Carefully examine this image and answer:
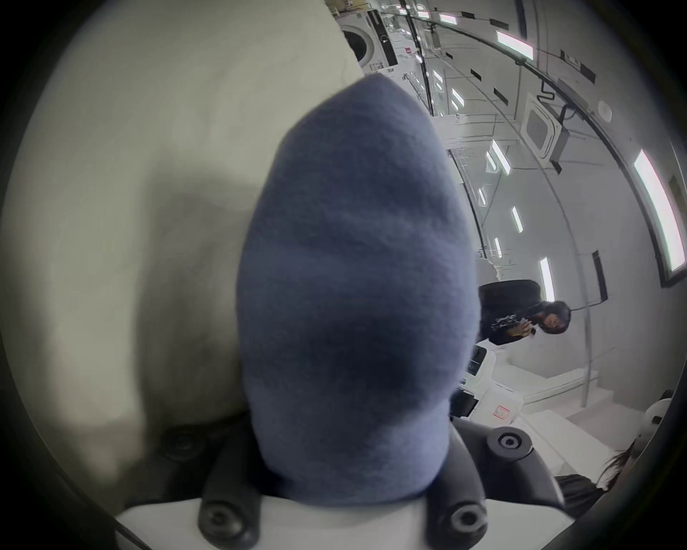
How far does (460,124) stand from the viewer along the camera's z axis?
4862 millimetres

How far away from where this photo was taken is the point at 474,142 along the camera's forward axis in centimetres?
534.6

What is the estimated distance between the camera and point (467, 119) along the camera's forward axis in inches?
186.67

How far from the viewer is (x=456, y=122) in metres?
4.905

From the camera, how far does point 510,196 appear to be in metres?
6.365
